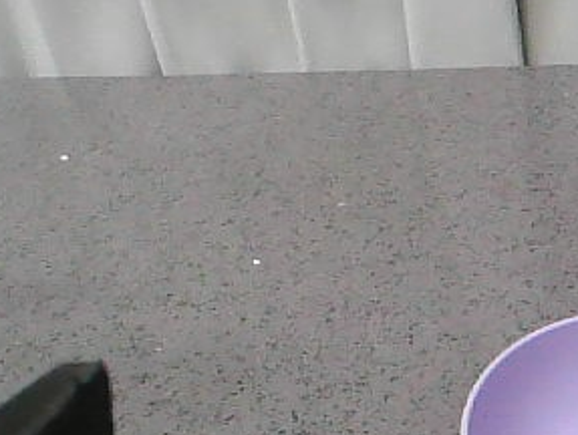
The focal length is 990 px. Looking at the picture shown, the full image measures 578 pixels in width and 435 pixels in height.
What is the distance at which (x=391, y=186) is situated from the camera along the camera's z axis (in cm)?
67.2

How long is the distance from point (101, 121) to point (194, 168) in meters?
0.137

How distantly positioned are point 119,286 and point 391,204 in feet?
0.584

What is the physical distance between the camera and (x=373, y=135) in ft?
2.413

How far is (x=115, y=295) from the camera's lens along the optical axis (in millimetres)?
638

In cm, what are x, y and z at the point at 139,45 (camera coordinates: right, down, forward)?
(-13.0, -15.2, 90.8)

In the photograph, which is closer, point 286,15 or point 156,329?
point 156,329

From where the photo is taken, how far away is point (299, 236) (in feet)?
2.119

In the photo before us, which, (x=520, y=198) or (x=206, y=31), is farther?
(x=206, y=31)

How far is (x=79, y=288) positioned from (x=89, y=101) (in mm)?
283

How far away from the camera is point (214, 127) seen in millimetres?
803

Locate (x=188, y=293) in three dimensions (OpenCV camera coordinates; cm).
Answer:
(-6.0, 4.6, 62.3)

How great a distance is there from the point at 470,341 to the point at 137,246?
0.252m

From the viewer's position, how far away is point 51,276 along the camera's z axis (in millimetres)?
672

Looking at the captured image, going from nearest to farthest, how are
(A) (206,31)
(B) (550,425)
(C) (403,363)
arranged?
1. (B) (550,425)
2. (C) (403,363)
3. (A) (206,31)

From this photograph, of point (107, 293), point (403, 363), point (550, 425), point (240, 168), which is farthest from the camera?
point (240, 168)

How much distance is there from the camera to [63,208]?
0.746 meters

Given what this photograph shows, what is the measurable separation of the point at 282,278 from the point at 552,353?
0.731ft

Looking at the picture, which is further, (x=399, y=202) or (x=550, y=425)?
(x=399, y=202)

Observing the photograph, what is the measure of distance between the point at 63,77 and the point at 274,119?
0.258 metres

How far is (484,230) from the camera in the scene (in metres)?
0.606

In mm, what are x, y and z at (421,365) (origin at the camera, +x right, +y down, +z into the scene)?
(69, 77, 517)

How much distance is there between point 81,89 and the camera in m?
0.918
